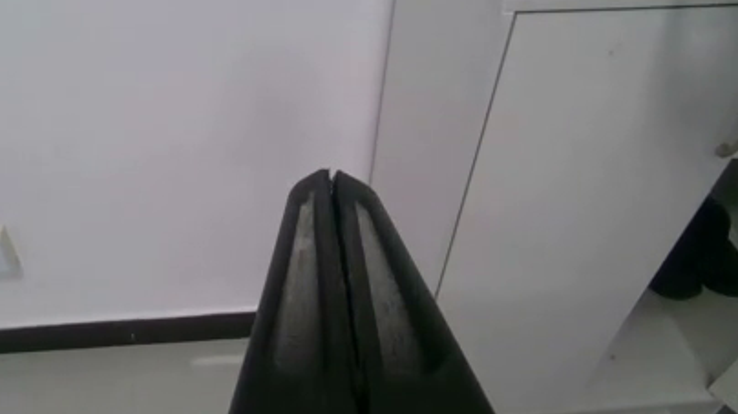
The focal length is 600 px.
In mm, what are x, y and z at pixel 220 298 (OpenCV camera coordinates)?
(-212, 129, 816)

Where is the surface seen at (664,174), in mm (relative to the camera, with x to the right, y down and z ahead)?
(225, -25, 497)

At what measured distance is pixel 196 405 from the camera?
79.9 cm

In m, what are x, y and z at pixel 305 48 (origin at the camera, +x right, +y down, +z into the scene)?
(-0.067, -0.162, 0.605)

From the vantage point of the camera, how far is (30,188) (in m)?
0.627

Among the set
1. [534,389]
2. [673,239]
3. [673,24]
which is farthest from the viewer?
[534,389]

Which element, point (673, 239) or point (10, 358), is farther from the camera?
point (10, 358)

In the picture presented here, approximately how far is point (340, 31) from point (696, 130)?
0.321 meters

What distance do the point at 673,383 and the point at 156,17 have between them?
2.580ft

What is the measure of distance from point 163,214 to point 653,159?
511 millimetres

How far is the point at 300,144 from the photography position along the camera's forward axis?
2.219 feet

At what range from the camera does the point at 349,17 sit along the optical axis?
0.595m

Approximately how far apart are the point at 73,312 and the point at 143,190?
242 millimetres

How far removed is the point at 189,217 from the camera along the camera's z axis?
27.91 inches

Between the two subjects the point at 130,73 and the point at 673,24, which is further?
the point at 130,73

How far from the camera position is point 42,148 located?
0.600m

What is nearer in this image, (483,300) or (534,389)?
(483,300)

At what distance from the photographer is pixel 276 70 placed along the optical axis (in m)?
0.612

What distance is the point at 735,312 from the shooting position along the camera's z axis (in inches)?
30.05

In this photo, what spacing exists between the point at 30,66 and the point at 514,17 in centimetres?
45.1

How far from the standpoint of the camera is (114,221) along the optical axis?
2.250ft

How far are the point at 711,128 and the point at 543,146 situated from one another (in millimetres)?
131

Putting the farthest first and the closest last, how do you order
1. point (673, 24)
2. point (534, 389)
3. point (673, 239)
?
point (534, 389), point (673, 239), point (673, 24)
